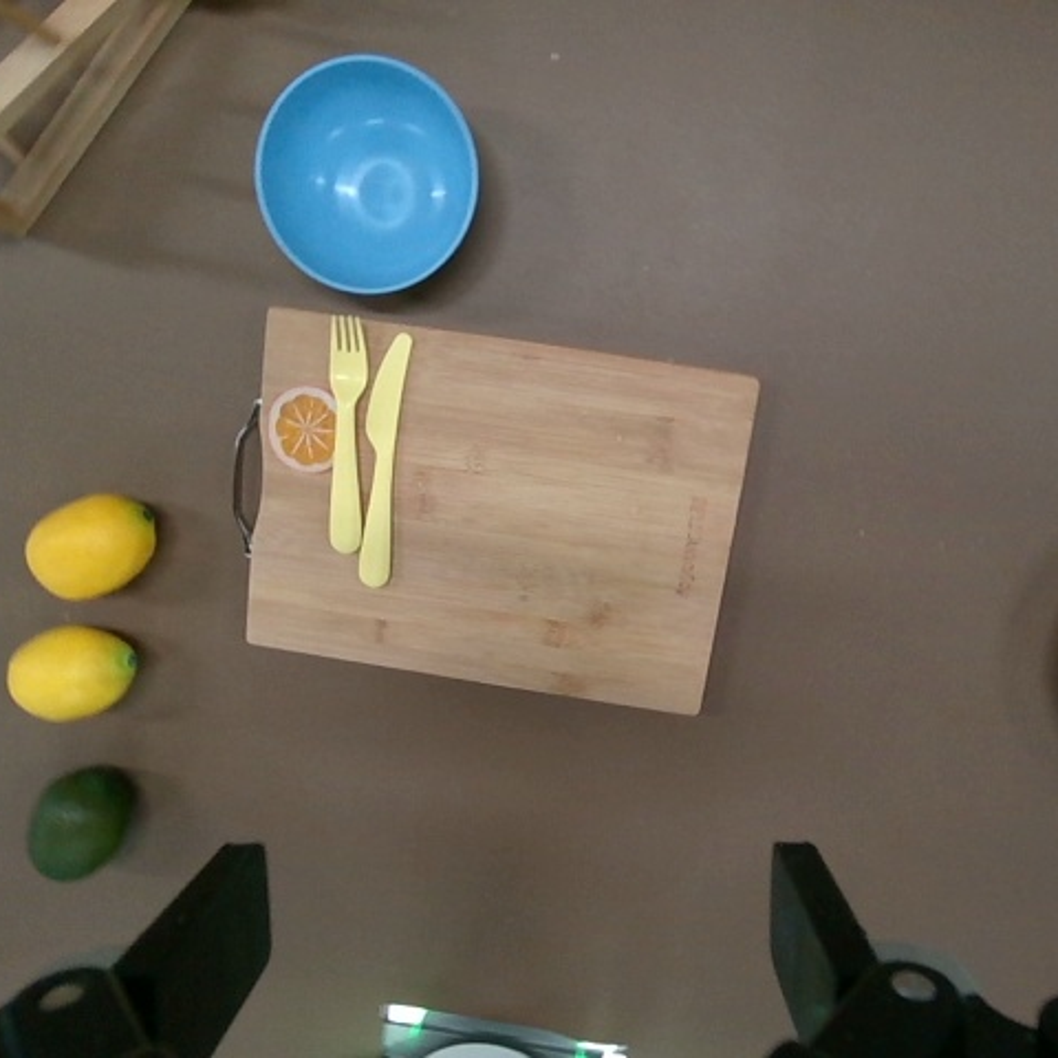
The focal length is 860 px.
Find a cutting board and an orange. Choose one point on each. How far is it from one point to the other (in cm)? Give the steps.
Cutting board: at (565, 486), depth ~ 57.5 cm
Orange: at (300, 417), depth ~ 57.3 cm
Offset in the image plane ~ 18.4 cm
Depth offset = 57.5 - 57.3 = 0.2 cm
Straight-line distance = sqrt(offset in the image plane**2 + depth offset**2) = sqrt(18.4**2 + 0.2**2) = 18.4 cm
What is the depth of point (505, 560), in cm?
58.9
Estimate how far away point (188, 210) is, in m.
0.567
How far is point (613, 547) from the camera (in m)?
0.582
